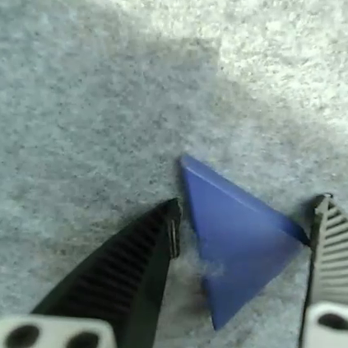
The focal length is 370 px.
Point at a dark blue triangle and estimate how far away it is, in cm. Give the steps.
Location: (240, 242)
Opposite edges: (196, 243), (292, 220)
Apparent span = √((292 - 196)² + (243 - 220)²) = 99 px
Real span ≈ 3.1 cm
Distance = focal length · real span / apparent span = 370 · 3.1 / 99 = 11.6 cm
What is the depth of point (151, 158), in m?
0.112
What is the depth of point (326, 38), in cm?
9.7
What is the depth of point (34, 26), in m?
0.097
